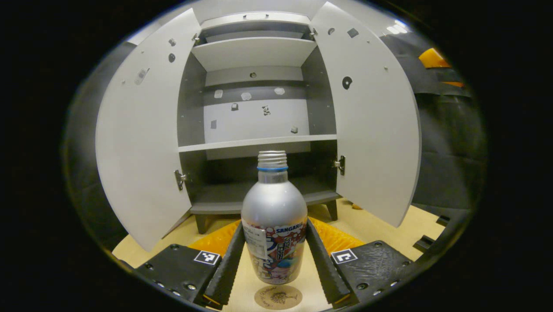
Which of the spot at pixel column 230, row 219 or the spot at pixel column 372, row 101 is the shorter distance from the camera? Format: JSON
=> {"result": "spot at pixel column 372, row 101"}
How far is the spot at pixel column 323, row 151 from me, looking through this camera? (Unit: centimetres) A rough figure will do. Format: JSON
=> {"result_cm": 46}
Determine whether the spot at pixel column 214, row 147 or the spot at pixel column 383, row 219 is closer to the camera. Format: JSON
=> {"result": "spot at pixel column 383, row 219"}
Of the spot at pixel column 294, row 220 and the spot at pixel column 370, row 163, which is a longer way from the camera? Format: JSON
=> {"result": "spot at pixel column 370, row 163"}
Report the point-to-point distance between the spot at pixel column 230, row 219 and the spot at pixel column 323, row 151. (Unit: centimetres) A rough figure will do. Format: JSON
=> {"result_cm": 43}
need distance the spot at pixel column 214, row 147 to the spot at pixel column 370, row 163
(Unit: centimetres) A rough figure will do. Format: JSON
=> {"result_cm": 35}
